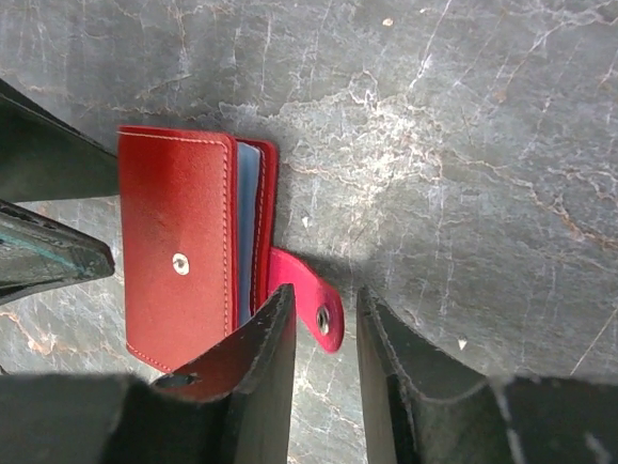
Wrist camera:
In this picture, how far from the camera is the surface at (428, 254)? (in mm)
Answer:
It's about 155 mm away.
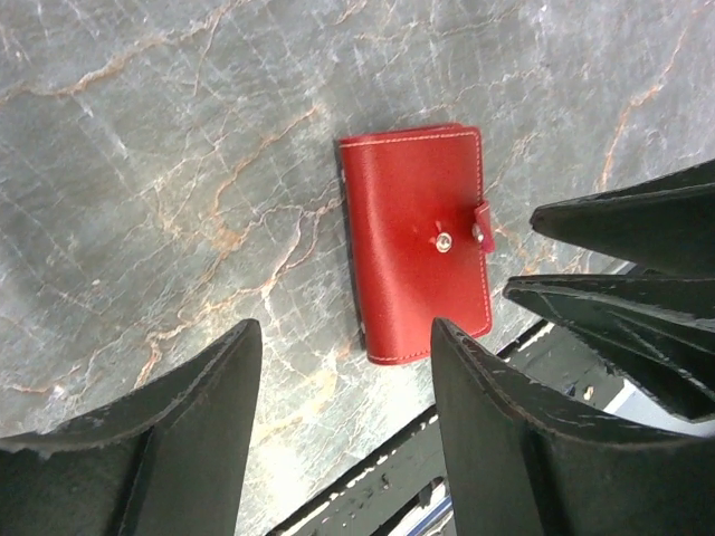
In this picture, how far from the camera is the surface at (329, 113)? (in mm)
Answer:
It's about 209 mm away.
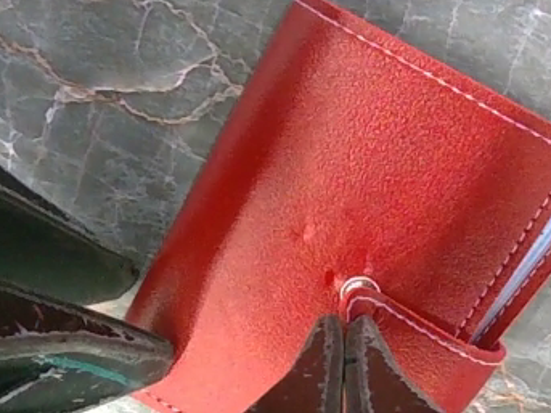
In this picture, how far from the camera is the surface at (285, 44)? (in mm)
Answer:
It's about 156 mm away.
